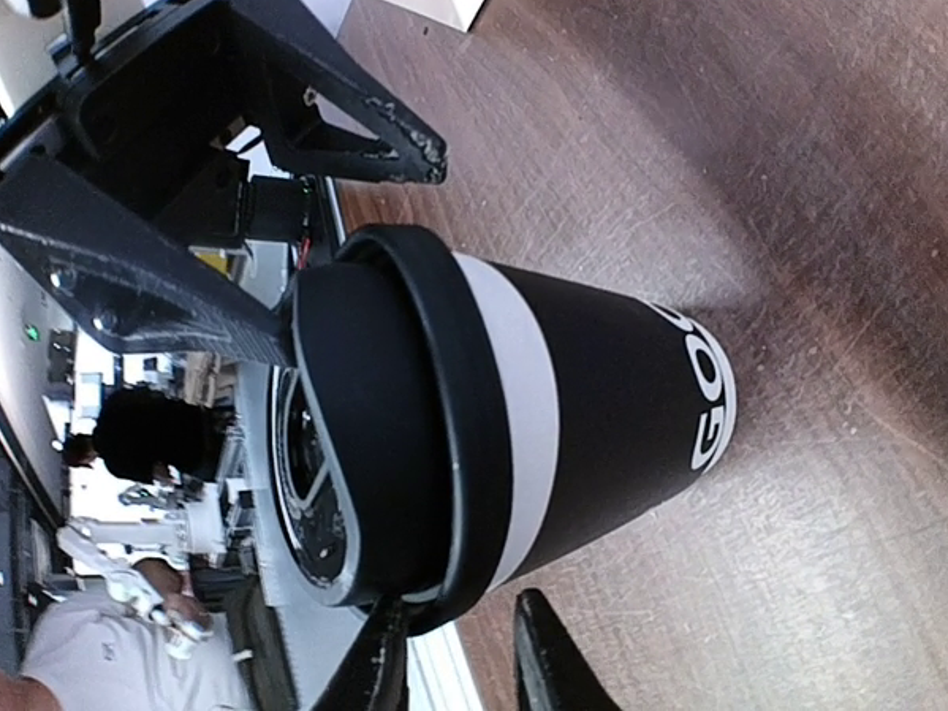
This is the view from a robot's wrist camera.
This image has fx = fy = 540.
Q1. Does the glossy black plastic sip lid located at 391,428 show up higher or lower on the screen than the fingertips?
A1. The glossy black plastic sip lid located at 391,428 is higher in the image.

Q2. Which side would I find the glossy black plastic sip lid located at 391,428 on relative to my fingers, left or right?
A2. Hmm, left.

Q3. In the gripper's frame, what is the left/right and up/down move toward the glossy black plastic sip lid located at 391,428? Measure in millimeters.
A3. To center the glossy black plastic sip lid located at 391,428 on the tool axis, the gripper moves 12 mm to the left and 38 mm up.

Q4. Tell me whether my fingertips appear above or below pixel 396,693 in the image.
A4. In the image, the fingertips are above pixel 396,693.

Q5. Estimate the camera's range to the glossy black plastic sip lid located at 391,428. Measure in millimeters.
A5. The glossy black plastic sip lid located at 391,428 sits about 85 mm away.

